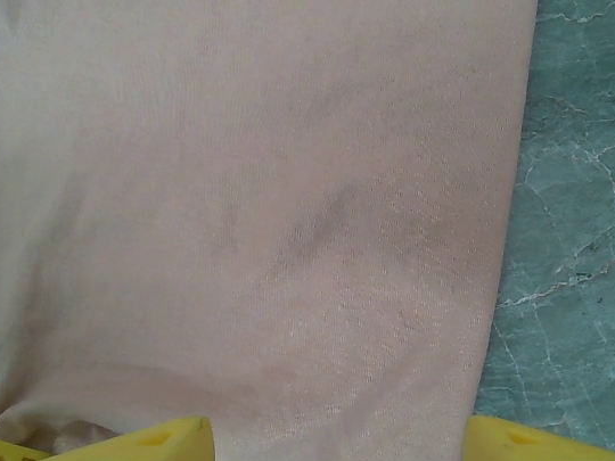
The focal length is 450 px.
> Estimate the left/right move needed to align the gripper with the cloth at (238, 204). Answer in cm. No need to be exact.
Estimate: 4cm left.
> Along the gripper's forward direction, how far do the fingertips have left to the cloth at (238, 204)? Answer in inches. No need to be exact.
5in forward.
